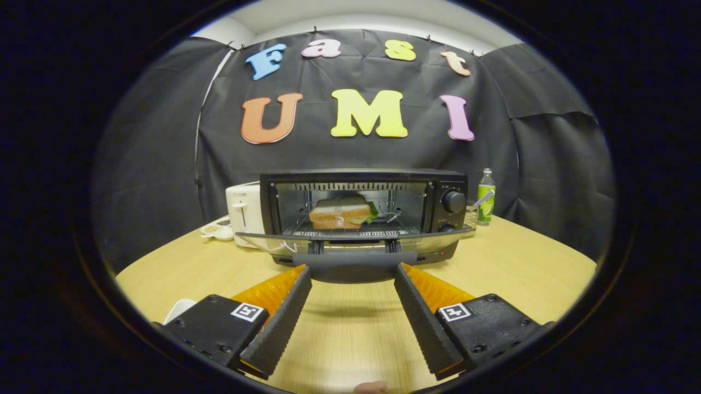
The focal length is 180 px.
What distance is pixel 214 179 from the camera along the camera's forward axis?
65.1 centimetres

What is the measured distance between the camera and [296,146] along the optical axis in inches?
28.42

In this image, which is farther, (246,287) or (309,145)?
(309,145)

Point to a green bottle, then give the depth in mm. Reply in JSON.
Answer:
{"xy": [485, 198], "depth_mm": 373}

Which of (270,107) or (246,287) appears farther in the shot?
(270,107)

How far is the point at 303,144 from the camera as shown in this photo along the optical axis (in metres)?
0.725

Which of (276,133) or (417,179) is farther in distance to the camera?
(276,133)

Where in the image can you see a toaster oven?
(361, 210)

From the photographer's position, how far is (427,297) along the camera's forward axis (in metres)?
0.088

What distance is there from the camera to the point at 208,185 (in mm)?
636

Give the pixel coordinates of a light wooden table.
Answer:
[520,267]

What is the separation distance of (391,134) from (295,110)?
0.477 m

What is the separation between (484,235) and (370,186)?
0.415 metres

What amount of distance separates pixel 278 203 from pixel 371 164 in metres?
0.564

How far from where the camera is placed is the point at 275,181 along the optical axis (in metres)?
0.242

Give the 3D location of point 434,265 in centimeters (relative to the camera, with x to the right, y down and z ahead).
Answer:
(15.4, 14.8, 30.0)

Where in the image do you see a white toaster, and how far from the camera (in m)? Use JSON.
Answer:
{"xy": [243, 210], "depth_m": 0.324}

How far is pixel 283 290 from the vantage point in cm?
10.0

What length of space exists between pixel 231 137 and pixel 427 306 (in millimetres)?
970

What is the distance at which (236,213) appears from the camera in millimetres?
322

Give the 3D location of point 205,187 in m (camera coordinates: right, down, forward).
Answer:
(-0.745, -0.071, 0.628)
